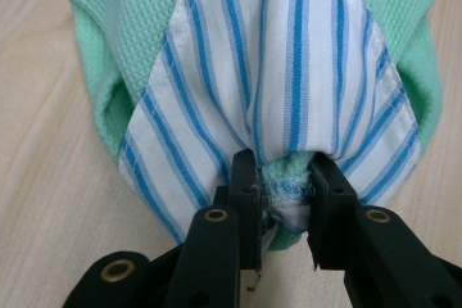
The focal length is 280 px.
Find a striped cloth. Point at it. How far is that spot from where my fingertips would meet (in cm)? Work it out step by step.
Where the fingertips would meet: pixel (279, 172), depth ≈ 11.4 cm
Striped cloth: pixel (275, 81), depth ≈ 7.9 cm
Forward = object depth − fingertip depth = 7.9 − 11.4 = -3.5 cm
Right of the fingertips ≈ -0.4 cm
Down from the fingertips ≈ -2.8 cm
Total distance = √(forward² + right² + down²) = √((-3.5)² + (-0.4)² + (-2.8)²) = 4.5 cm
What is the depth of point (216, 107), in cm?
9.5
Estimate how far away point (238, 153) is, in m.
0.097
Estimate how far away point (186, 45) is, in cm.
9.3
